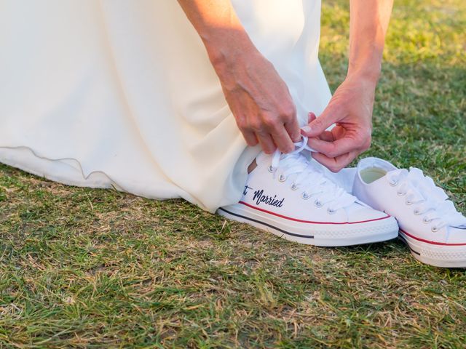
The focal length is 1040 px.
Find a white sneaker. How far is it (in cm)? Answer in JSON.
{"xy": [306, 204], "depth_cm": 121.7}
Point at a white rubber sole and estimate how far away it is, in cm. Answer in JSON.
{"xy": [314, 230], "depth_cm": 120.0}
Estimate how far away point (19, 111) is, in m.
1.352
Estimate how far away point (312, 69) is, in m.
1.303
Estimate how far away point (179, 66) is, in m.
1.278
